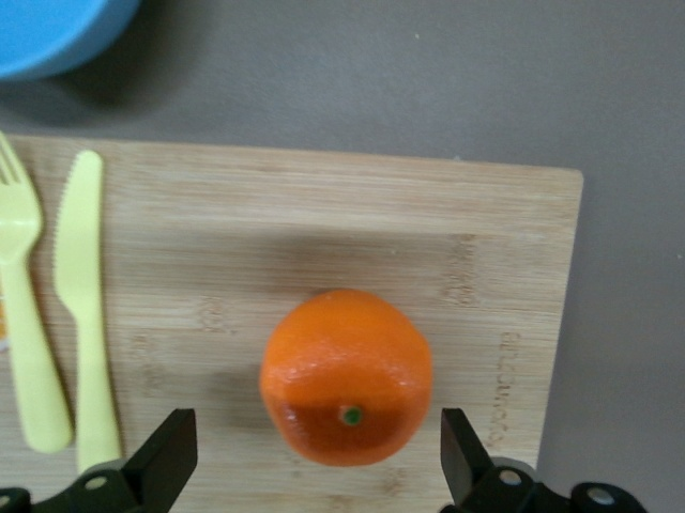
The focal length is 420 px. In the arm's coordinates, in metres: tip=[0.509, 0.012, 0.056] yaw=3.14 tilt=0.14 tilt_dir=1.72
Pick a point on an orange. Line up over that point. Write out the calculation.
Orange: at (346, 379)
Going straight down, the gripper lands at: (320, 417)
Gap right in the picture ≈ 0.011 m
Gap up in the picture ≈ 0.018 m
Picture right, in the arm's axes = (cos(yaw), sin(yaw)) = (cos(3.14), sin(3.14)) = (-1.000, 0.002)
Picture up, in the arm's axes = (-sin(yaw), cos(yaw)) = (-0.002, -1.000)
Move = gap right · picture right + gap up · picture up = 0.011 · (-1.000, 0.002) + 0.018 · (-0.002, -1.000) = (-0.011, -0.018) m
Target = tip + move = (0.509, 0.012) + (-0.011, -0.018) = (0.498, -0.006) m
Distance to move = √((-0.011)² + (-0.018)²) = 0.021 m
Lined up before moving (within 0.02 m)? 0.021 ≥ 0.02, so no
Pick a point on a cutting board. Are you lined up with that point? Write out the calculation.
Cutting board: at (222, 235)
Going straight down, the gripper lands at: (320, 417)
Gap right in the picture ≈ -0.046 m
Gap up in the picture ≈ 0.066 m
Picture right, in the arm's axes = (cos(yaw), sin(yaw)) = (cos(3.14), sin(3.14)) = (-1.000, 0.002)
Picture up, in the arm's axes = (-sin(yaw), cos(yaw)) = (-0.002, -1.000)
Move = gap right · picture right + gap up · picture up = -0.046 · (-1.000, 0.002) + 0.066 · (-0.002, -1.000) = (0.046, -0.066) m
Target = tip + move = (0.509, 0.012) + (0.046, -0.066) = (0.555, -0.054) m
Distance to move = √(0.046² + (-0.066)²) = 0.080 m
Lined up (within 0.02 m)? 0.080 ≥ 0.02, so no
